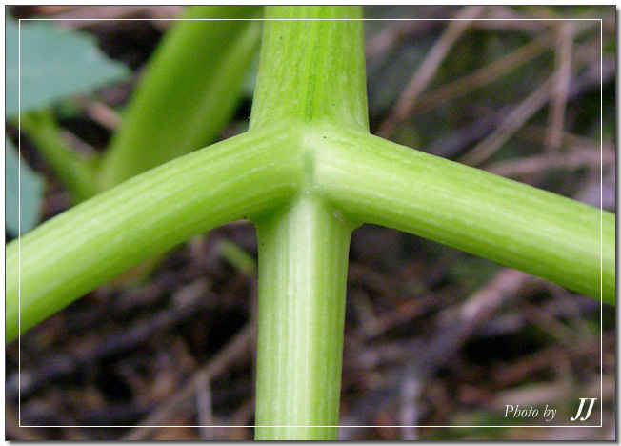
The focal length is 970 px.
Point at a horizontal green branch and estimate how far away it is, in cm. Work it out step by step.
Pixel: (466, 211)
Opposite edges: (314, 151), (614, 262)
Apparent span = √((614 - 314)² + (262 - 151)²) = 320 px
True span ≈ 3.9 cm
Depth = focal length × true span / apparent span = 970 × 3.9 / 320 = 11.8 cm
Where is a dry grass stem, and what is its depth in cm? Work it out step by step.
Pixel: (429, 69)
Opposite edges: (382, 136), (473, 6)
Apparent span = √((473 - 382)² + (136 - 6)²) = 159 px
True span ≈ 3.9 cm
Depth = focal length × true span / apparent span = 970 × 3.9 / 159 = 23.8 cm
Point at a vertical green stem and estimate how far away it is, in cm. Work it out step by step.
Pixel: (301, 322)
Opposite edges: (295, 438), (307, 194)
Apparent span = √((307 - 295)² + (438 - 194)²) = 244 px
True span ≈ 3.1 cm
Depth = focal length × true span / apparent span = 970 × 3.1 / 244 = 12.3 cm
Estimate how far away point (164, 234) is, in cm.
11.7
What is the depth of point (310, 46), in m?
0.14
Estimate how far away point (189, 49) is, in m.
0.19
